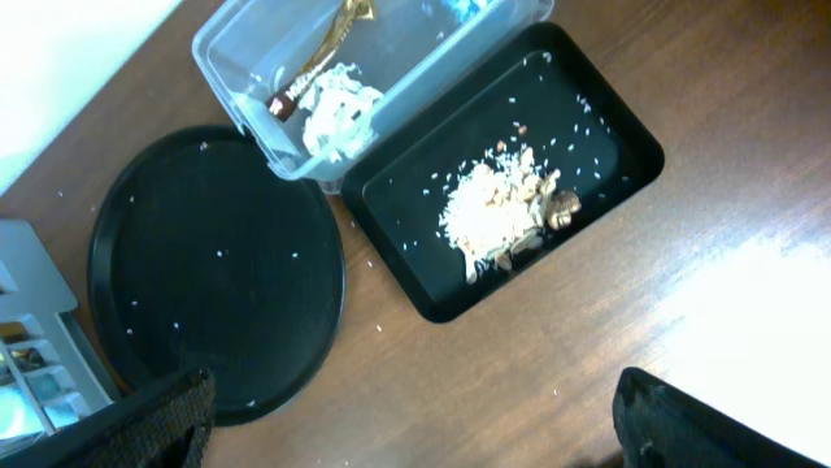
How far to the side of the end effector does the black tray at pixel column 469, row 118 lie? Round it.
right by 2 inches
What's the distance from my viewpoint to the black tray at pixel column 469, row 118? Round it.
approx. 18 inches
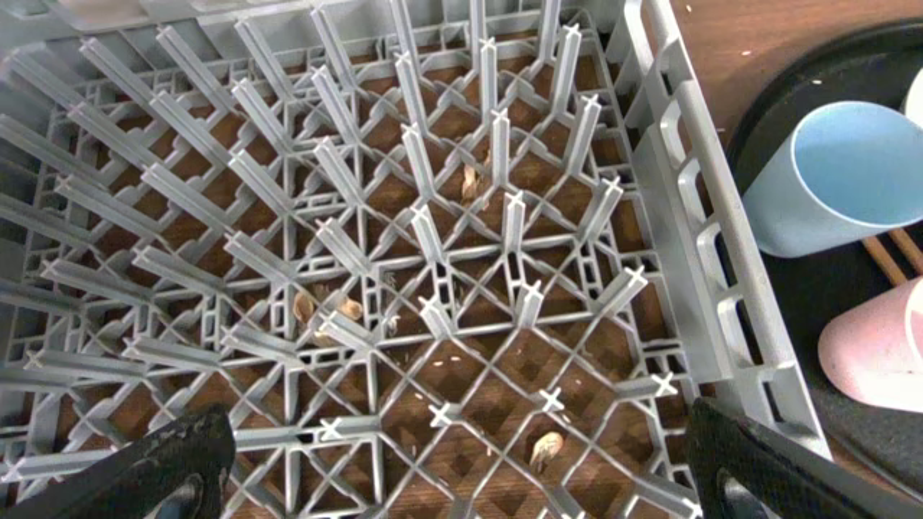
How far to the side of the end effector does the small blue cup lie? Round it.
right by 9 inches
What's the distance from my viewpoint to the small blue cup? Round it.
approx. 12 inches
